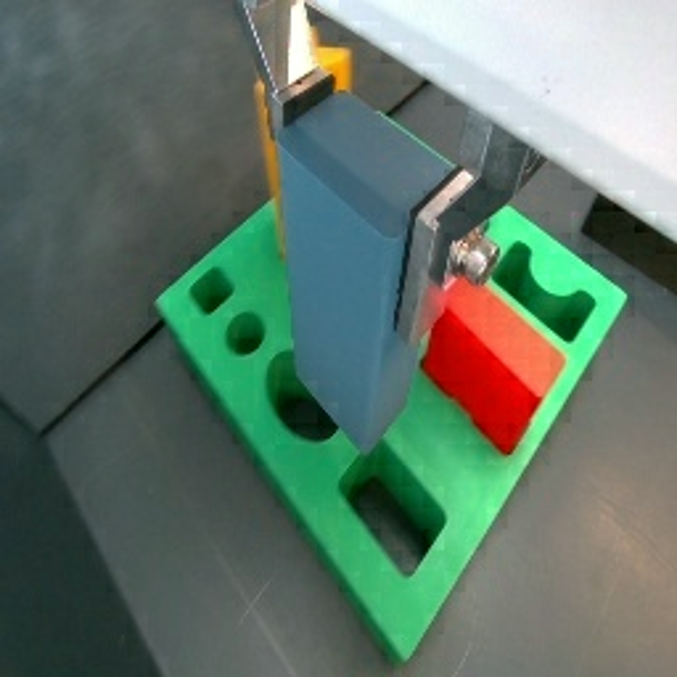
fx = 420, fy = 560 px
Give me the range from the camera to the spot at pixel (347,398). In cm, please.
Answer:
about 17.8cm
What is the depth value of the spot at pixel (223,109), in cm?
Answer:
about 35.4cm
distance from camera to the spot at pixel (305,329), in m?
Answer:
about 0.179m
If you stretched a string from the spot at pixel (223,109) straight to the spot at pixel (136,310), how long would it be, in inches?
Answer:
about 5.8in
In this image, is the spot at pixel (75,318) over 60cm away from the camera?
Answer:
no
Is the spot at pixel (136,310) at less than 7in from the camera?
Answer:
no
